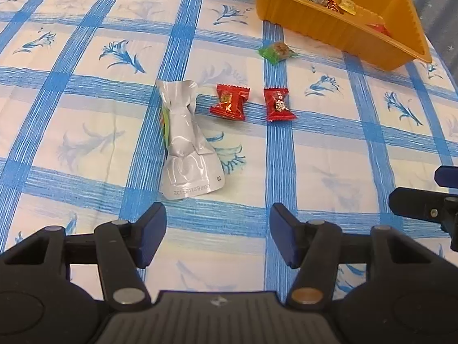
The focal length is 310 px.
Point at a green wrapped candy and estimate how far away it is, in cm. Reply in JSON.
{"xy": [277, 51], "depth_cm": 34.5}
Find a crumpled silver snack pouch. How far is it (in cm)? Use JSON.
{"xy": [185, 145], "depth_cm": 24.8}
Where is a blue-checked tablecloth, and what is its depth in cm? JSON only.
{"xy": [63, 104], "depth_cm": 27.4}
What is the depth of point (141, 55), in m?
0.328
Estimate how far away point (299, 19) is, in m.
0.371
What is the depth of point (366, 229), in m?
0.248
